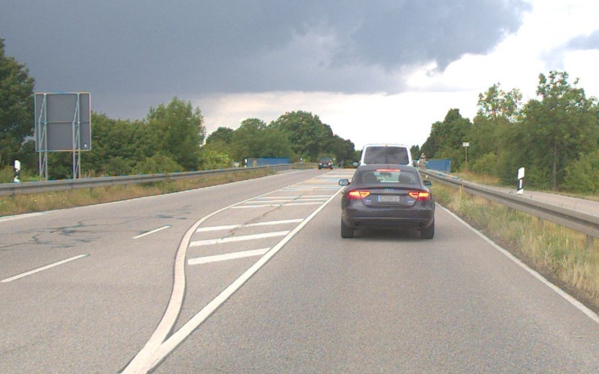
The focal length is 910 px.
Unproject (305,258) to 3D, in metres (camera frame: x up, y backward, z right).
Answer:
(-1.04, -14.19, 0.10)

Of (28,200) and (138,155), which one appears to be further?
(138,155)

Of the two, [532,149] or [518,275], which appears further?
[532,149]

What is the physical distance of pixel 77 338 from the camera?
7.97 meters

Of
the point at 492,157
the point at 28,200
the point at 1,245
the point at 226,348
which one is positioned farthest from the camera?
the point at 492,157

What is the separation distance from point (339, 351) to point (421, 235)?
10.8 meters

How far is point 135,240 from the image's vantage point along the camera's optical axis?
17141 millimetres

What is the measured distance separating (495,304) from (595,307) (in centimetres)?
104

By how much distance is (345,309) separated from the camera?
9.25 meters

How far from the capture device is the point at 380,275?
39.2 feet

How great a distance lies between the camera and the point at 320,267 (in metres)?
13.1

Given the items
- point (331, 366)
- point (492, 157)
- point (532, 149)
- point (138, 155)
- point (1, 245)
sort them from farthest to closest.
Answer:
1. point (492, 157)
2. point (138, 155)
3. point (532, 149)
4. point (1, 245)
5. point (331, 366)

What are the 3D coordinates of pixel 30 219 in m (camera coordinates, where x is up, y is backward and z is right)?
(-0.72, -22.37, -6.29)

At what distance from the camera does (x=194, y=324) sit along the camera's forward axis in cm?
855

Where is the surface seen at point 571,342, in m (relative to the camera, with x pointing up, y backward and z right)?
(-1.26, -7.60, 2.30)

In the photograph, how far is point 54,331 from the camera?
8382mm

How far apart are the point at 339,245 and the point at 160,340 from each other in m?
8.56

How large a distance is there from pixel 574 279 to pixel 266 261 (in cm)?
473

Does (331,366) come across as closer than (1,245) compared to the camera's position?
Yes

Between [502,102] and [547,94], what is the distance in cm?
1443

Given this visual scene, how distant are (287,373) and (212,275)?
5.51 m

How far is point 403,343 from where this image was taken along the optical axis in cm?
760

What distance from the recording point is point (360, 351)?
730cm
